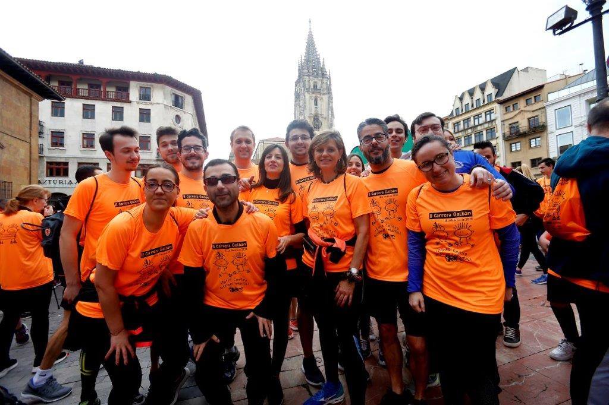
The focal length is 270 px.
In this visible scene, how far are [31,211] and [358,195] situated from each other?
5.01m

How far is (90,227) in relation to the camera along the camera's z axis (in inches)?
105

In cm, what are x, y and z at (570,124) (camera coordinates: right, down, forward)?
(2619, -770, 2653)

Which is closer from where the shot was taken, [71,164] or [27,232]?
[27,232]

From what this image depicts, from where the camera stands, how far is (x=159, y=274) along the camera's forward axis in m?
2.59

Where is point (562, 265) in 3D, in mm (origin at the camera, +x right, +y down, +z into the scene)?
(2170, 533, 2270)

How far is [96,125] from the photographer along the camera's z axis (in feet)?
91.0

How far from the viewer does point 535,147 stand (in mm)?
30469

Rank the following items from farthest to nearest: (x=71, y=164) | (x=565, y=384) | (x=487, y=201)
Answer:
(x=71, y=164) → (x=565, y=384) → (x=487, y=201)

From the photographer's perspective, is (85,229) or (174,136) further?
(174,136)

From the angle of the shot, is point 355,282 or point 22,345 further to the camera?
point 22,345

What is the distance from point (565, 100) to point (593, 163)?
1399 inches

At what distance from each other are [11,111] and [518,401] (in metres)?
20.6

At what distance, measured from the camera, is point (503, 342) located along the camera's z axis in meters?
3.43

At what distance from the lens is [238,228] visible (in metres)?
2.51

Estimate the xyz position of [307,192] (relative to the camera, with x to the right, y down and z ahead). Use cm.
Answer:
(4, -11, 296)

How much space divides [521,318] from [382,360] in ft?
8.47

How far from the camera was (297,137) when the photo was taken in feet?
11.9

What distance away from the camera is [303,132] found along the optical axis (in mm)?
3643

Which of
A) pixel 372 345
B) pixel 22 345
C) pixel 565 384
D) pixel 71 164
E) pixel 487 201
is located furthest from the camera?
pixel 71 164

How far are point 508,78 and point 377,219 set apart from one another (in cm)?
4591

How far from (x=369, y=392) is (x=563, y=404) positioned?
1667 millimetres

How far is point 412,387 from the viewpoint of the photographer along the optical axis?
2.79 m
